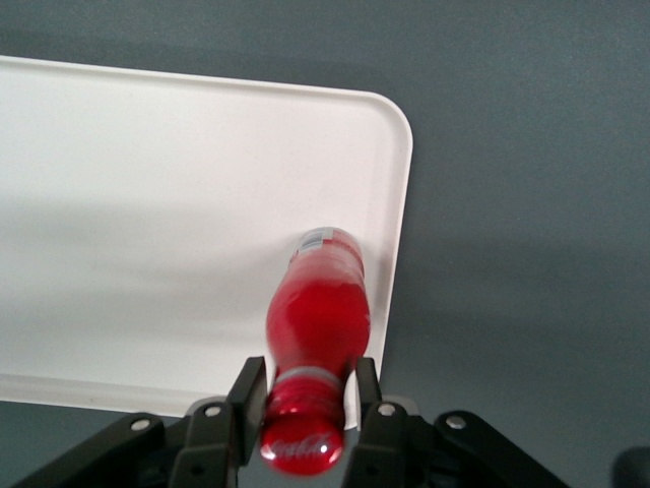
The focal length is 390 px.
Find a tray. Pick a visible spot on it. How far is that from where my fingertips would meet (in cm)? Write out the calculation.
Where the fingertips would meet: at (305, 379), depth ≈ 15.5 cm
Tray: at (160, 193), depth ≈ 28.9 cm
Ahead = object depth - fingertip depth = 28.9 - 15.5 = 13.4 cm
Right of the fingertips ≈ -11.5 cm
Down from the fingertips ≈ -9.1 cm
Total distance = sqrt(ahead^2 + right^2 + down^2) = sqrt(13.4^2 + (-11.5)^2 + (-9.1)^2) = 19.9 cm
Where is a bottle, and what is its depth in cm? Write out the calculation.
Location: (319, 314)
Edges: (270, 349), (362, 353)
Apparent span = sqrt((362 - 270)^2 + (353 - 349)^2) = 92 px
True span ≈ 3.8 cm
Depth = focal length * true span / apparent span = 390 * 3.8 / 92 = 16.1 cm
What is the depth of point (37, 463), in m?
0.352
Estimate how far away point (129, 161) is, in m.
0.283
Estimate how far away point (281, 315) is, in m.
0.168
